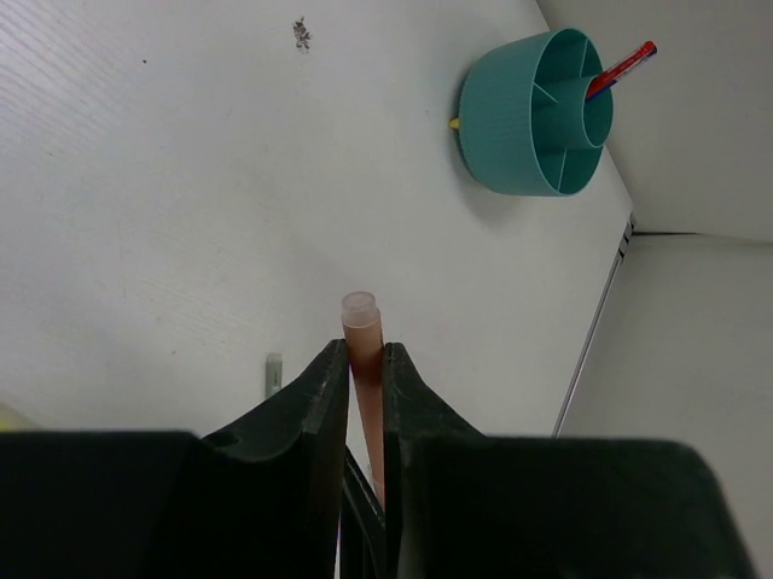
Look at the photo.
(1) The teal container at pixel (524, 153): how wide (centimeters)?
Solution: about 14.3 cm
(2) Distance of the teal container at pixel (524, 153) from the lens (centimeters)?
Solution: about 40.7 cm
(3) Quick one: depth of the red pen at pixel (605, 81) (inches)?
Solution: about 15.7 in
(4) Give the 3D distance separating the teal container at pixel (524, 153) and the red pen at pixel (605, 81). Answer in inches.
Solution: about 3.5 in
